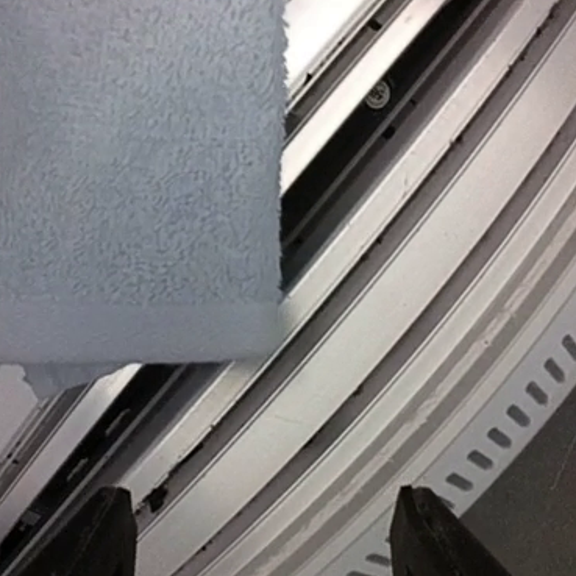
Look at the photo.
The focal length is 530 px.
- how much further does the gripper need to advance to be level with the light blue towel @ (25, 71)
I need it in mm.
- approximately 51 mm
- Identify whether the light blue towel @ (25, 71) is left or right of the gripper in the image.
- left
